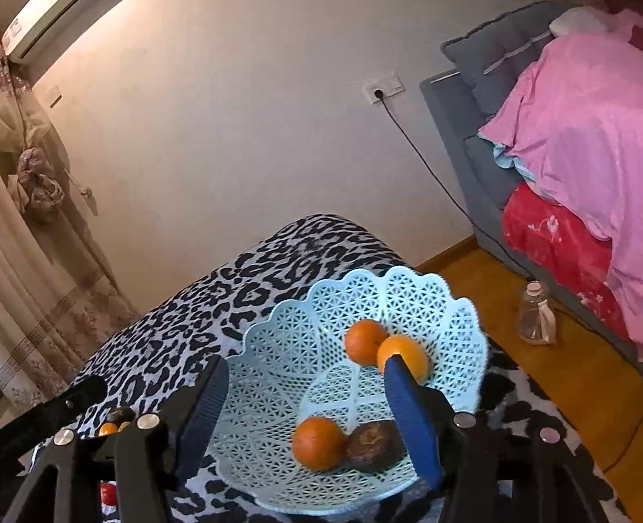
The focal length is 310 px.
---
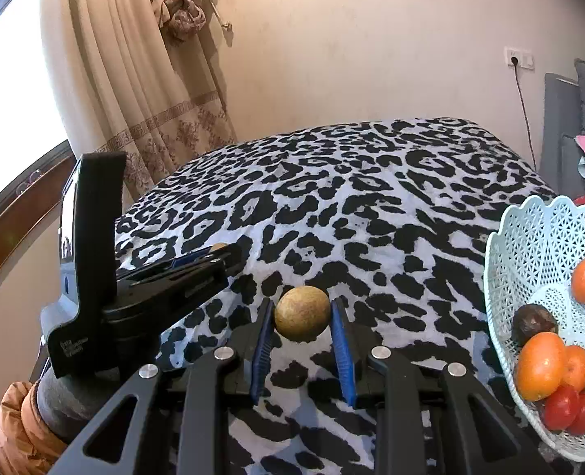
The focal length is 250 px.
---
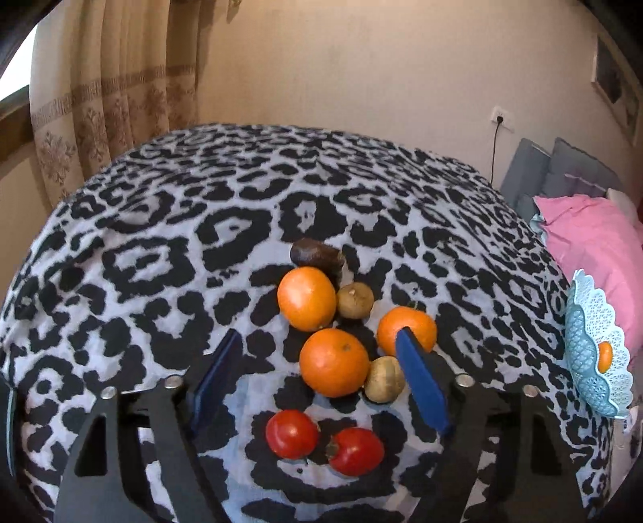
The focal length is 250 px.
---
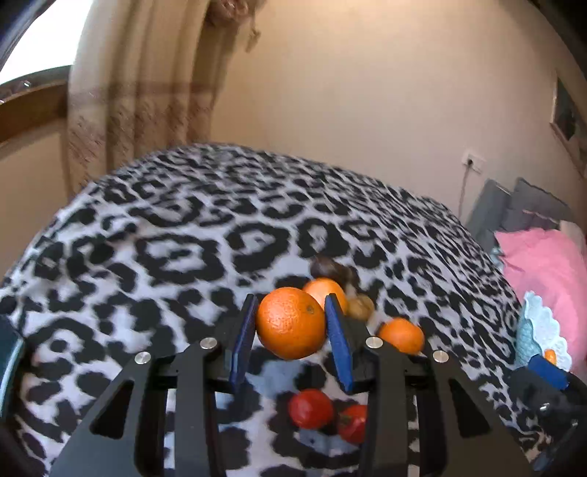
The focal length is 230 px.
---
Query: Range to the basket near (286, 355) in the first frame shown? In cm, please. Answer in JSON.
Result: {"answer_cm": 28.6}
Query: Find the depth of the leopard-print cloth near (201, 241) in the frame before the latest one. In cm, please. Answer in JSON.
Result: {"answer_cm": 19.9}
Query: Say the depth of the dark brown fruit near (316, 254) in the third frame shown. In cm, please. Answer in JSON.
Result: {"answer_cm": 17.3}
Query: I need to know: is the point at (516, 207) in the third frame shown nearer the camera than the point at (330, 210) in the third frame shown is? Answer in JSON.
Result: {"answer": false}
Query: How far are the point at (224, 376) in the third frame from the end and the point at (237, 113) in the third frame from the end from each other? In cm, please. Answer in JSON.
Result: {"answer_cm": 140.9}
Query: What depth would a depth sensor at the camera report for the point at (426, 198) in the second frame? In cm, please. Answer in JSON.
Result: {"answer_cm": 25.5}
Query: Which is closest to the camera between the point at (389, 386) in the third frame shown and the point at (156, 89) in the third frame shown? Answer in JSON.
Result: {"answer": "point at (389, 386) in the third frame shown"}
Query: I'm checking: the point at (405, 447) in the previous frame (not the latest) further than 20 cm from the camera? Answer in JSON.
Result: {"answer": false}
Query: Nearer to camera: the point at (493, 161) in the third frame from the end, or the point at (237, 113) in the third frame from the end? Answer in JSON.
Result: {"answer": "point at (493, 161) in the third frame from the end"}
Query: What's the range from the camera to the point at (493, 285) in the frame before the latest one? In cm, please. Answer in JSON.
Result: {"answer_cm": 21.6}
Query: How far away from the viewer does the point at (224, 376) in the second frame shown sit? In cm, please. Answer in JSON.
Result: {"answer_cm": 6.9}
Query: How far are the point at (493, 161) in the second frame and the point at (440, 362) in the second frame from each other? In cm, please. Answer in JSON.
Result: {"answer_cm": 31.8}
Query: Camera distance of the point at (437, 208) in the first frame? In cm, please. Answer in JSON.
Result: {"answer_cm": 139.4}
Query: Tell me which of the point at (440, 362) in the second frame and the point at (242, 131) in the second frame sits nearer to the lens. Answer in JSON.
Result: {"answer": "point at (440, 362) in the second frame"}
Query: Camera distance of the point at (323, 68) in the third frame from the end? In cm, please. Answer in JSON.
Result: {"answer_cm": 96.7}
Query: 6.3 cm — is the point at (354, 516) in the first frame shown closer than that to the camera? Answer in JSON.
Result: {"answer": false}
